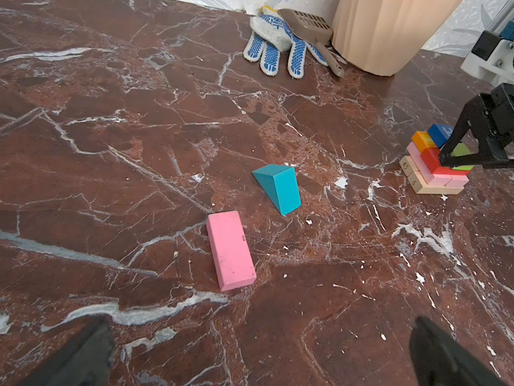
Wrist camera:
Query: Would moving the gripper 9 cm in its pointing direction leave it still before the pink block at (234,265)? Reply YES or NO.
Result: YES.
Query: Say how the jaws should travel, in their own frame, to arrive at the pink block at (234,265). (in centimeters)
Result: Left 2.1 cm; down 10.2 cm; forward 13.0 cm.
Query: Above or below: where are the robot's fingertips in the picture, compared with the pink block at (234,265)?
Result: Below.
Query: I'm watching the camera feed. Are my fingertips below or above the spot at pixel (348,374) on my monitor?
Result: Above.
